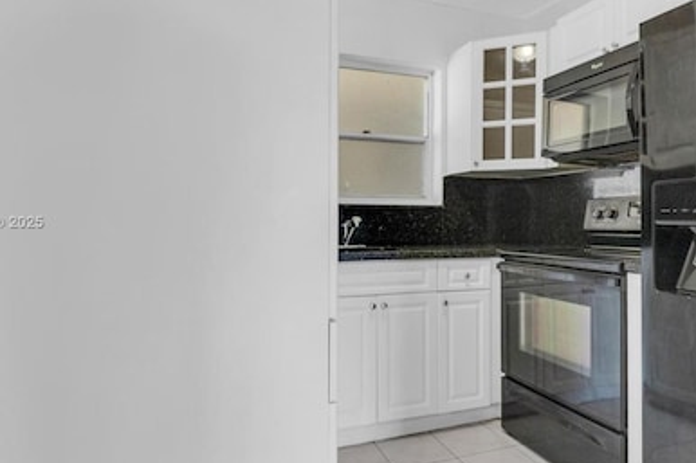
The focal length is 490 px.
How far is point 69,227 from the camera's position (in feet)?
2.19

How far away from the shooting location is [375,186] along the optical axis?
3234 millimetres

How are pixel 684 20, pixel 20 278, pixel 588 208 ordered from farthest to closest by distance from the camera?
pixel 588 208 → pixel 684 20 → pixel 20 278

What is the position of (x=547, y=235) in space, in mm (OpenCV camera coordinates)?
(1304, 22, 3060)

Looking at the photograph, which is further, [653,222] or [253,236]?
[653,222]

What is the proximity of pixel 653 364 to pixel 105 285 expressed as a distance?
1.57 metres

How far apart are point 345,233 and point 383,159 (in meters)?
0.60

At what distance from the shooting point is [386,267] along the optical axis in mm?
2555

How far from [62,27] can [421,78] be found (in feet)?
9.42

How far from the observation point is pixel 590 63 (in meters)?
2.12

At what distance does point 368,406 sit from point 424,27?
2368mm

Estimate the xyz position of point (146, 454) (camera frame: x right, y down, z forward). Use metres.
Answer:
(-0.27, 0.30, 0.70)

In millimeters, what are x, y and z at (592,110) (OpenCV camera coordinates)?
(1160, -571, 2196)

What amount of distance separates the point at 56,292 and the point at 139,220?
13 cm

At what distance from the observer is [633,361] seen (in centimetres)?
175

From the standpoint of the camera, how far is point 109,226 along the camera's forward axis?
0.68m

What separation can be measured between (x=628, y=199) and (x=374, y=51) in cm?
174

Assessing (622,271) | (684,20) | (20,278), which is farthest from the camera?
(622,271)

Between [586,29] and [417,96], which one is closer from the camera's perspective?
[586,29]

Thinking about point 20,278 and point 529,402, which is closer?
point 20,278

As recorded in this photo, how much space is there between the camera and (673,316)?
1.41m

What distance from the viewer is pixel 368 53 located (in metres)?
3.06

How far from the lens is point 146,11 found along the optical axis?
68 cm
